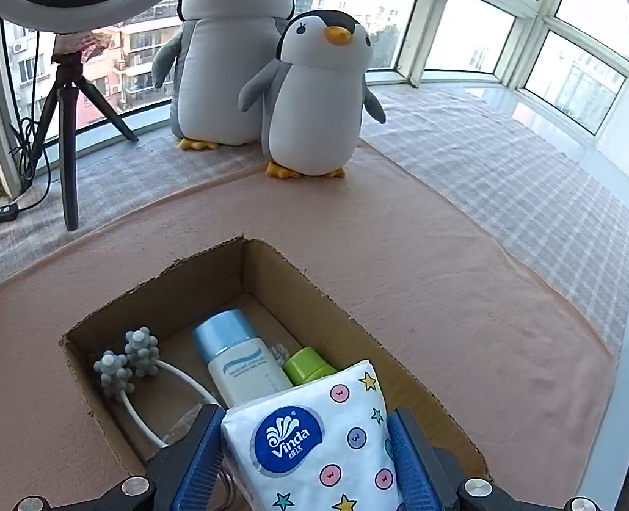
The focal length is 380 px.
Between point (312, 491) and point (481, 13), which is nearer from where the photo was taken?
point (312, 491)

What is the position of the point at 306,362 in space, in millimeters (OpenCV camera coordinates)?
(-6, 77, 262)

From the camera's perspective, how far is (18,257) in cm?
31.6

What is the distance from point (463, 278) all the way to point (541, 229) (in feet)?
0.820

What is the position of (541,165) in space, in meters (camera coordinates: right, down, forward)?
(0.522, -0.229, 0.743)

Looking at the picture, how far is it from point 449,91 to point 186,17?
79.2 centimetres

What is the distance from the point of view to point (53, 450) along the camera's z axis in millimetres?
200

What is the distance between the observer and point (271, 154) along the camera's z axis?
1.506 feet

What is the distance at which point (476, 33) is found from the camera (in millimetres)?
1028

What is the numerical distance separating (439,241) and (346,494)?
0.389 m

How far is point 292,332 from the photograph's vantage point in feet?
0.992

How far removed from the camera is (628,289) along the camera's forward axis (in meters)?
0.493

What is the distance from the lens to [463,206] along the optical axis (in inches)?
20.28

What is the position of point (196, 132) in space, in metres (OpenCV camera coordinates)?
(-0.159, -0.173, 0.479)

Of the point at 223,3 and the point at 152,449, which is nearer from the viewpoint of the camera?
the point at 152,449

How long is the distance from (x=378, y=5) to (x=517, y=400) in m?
0.810

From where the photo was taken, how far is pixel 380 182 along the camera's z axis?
0.505 metres

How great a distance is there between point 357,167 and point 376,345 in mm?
333

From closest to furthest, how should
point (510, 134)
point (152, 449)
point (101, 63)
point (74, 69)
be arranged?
point (152, 449)
point (74, 69)
point (101, 63)
point (510, 134)

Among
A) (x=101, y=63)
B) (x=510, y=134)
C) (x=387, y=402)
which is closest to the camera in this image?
(x=387, y=402)

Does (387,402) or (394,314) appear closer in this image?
(387,402)

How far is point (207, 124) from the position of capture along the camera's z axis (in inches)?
18.47

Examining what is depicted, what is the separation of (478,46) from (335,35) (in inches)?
41.73
